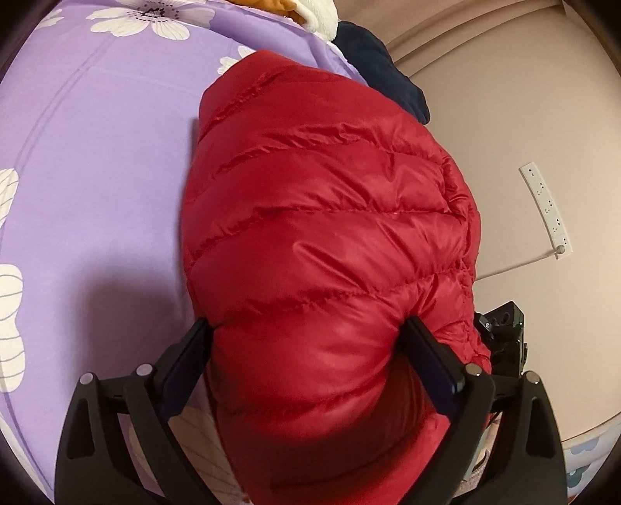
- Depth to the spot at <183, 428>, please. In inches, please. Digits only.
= 3.8
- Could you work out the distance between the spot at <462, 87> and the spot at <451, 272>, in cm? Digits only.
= 151.9
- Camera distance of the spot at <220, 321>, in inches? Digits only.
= 3.8
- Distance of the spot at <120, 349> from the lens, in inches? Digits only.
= 3.7
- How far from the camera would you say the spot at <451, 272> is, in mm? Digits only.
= 116
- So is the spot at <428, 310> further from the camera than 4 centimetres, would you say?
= yes
